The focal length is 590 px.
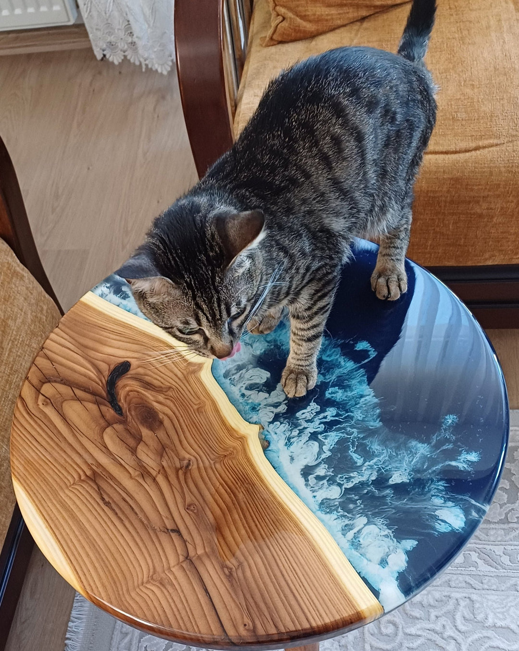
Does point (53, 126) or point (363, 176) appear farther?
point (53, 126)

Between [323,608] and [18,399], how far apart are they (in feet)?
1.66

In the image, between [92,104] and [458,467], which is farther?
[92,104]

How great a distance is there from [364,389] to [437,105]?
0.67m

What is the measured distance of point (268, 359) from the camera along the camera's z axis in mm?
918

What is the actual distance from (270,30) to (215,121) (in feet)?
1.50

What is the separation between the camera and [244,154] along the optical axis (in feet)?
3.08

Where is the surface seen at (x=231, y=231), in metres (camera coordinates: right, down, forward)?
(-0.03, -0.11, 0.72)

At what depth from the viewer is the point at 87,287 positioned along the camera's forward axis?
1707 millimetres

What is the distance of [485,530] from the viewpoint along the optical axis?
1214 millimetres

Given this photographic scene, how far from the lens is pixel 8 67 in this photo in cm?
241

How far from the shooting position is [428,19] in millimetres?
1088

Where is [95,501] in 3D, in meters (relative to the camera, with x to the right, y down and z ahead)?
(-0.21, 0.22, 0.75)

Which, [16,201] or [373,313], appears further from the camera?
[16,201]

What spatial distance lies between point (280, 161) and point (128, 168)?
1231 mm

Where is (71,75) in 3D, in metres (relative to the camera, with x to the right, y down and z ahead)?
(-0.74, -0.99, 2.35)

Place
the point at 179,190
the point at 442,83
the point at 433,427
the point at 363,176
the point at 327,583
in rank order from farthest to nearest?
the point at 179,190
the point at 442,83
the point at 363,176
the point at 433,427
the point at 327,583

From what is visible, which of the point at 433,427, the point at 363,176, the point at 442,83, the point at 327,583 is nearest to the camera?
the point at 327,583

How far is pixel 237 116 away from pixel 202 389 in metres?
0.69

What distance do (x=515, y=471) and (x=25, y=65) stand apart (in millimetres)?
2338

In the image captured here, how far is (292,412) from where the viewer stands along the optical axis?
84 centimetres

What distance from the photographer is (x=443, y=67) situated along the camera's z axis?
4.16 feet

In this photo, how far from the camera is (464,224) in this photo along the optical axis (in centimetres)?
123
